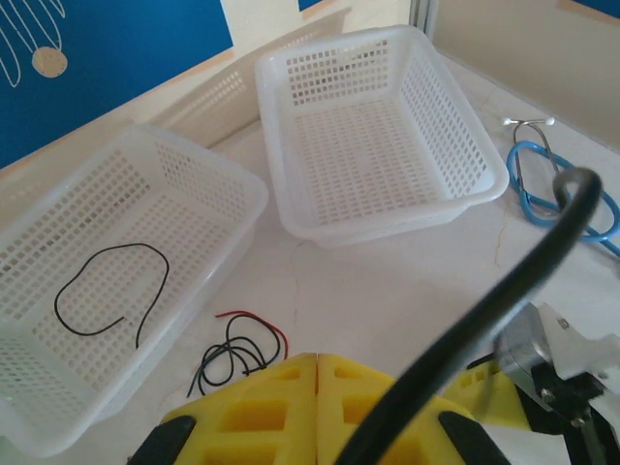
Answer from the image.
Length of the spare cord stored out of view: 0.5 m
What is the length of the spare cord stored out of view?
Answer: 0.5 m
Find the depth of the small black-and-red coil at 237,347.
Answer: 0.458 metres.
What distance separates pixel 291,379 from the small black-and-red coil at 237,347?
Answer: 0.404 metres.
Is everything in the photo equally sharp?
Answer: No, the thick black cable in the foreground is blurrier than the baskets behind it.
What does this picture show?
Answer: A yellow gripper points at a white surface with two white perforated plastic baskets, one holding a thin black wire, and more loose wires and a blue looped cord nearby.
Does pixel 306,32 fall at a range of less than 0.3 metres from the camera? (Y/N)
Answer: N.
